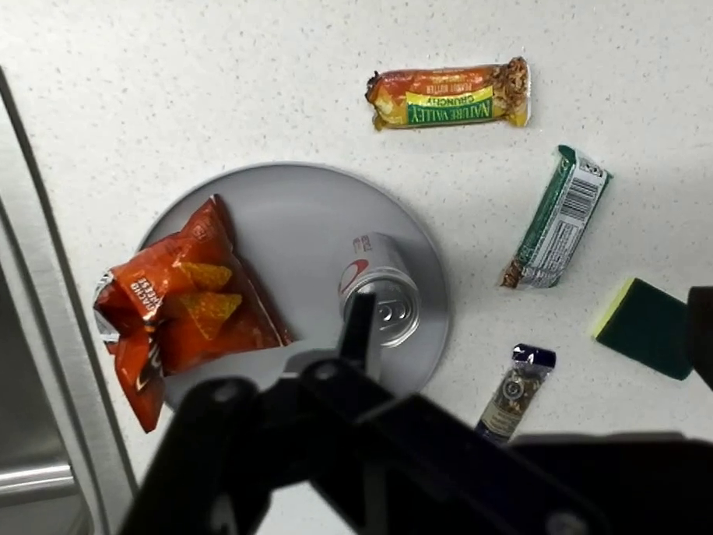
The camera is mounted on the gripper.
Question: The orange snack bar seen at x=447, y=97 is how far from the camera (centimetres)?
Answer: Roughly 43.8 cm.

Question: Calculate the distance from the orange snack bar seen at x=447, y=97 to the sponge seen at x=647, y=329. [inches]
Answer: Roughly 11.6 in.

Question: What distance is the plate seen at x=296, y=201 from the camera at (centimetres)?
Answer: Roughly 46.1 cm.

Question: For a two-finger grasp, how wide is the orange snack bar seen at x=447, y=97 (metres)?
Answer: Roughly 0.043 m.

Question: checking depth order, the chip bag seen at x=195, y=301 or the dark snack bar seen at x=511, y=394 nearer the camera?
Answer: The chip bag.

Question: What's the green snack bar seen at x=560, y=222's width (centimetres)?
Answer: Roughly 4.6 cm.

